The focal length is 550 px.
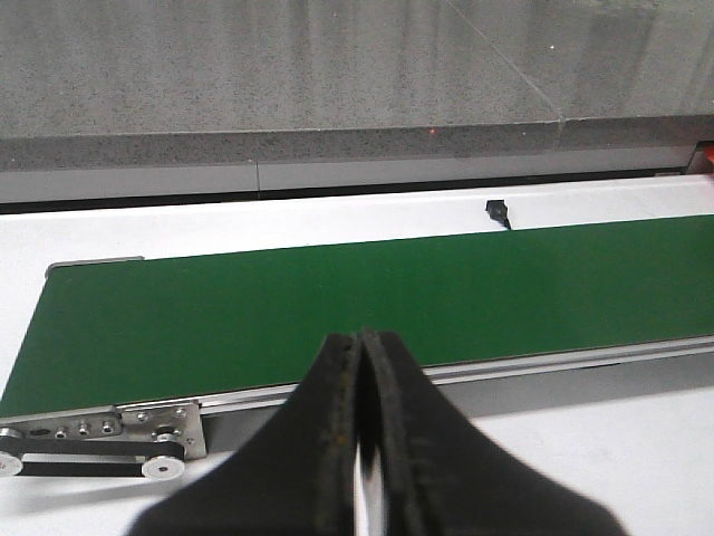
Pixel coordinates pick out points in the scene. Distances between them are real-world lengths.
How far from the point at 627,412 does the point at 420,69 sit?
1.712 ft

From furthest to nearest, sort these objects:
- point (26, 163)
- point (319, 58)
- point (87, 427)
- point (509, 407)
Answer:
point (319, 58) → point (26, 163) → point (509, 407) → point (87, 427)

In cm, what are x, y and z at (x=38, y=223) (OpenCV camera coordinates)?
(-36.0, -2.2, 62.2)

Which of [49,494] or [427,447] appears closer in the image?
[427,447]

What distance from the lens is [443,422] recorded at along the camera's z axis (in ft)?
0.263

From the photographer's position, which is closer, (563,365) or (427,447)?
(427,447)

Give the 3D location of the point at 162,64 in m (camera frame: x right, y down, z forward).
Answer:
(-0.267, -0.245, 0.753)

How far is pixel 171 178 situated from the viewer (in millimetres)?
646

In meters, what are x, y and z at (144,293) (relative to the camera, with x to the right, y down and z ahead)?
(-0.174, 0.041, 0.449)

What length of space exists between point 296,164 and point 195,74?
0.666ft

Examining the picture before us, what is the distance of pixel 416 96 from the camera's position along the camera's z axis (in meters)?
0.708

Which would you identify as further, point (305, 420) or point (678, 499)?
point (678, 499)

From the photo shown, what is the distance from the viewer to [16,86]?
2.215 feet

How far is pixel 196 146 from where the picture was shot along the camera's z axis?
0.619 metres

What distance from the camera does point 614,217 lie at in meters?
0.679

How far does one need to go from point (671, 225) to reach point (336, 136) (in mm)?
362

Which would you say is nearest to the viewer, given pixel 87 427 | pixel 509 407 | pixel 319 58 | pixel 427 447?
pixel 427 447

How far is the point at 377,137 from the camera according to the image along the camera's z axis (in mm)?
647

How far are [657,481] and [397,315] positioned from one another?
0.228 m

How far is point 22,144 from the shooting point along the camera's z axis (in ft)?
1.919

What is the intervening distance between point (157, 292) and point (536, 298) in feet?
1.027

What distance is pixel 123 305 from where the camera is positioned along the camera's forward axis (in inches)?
17.25
